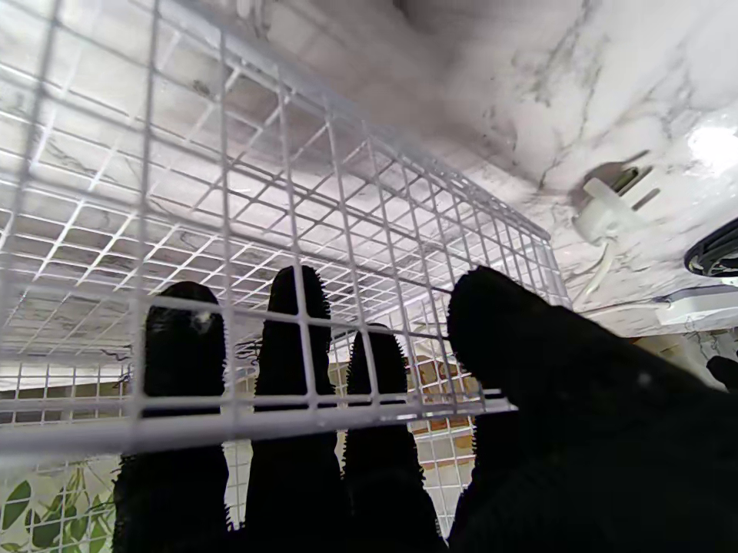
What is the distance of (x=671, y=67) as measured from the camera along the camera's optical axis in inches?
5.66

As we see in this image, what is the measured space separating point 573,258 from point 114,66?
0.298 m

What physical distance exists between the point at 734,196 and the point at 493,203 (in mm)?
169

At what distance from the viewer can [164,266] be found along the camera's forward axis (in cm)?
20.9

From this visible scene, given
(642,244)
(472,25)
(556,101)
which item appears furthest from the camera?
(642,244)

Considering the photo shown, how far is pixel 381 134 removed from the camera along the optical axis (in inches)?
6.05

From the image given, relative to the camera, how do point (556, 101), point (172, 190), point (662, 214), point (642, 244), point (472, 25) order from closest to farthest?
point (472, 25), point (556, 101), point (172, 190), point (662, 214), point (642, 244)

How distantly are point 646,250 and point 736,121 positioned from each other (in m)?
0.156

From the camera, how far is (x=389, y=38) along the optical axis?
120mm

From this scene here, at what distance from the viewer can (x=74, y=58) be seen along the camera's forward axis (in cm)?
11.5

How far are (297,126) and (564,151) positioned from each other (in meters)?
0.116

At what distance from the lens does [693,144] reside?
7.45 inches

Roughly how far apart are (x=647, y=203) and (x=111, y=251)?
0.290 meters

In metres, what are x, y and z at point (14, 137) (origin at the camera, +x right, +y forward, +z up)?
(-0.114, 0.138, 0.045)

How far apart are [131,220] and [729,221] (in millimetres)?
372

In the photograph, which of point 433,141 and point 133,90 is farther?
point 433,141

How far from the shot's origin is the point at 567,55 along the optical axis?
0.438ft

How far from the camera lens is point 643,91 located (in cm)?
15.3

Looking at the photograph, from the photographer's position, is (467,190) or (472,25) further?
(467,190)

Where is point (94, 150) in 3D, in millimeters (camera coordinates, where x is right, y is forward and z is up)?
(-94, 148, 43)

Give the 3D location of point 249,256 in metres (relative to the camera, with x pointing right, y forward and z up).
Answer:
(-0.059, 0.209, 0.010)

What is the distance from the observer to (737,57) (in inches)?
5.64

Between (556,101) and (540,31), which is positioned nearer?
(540,31)
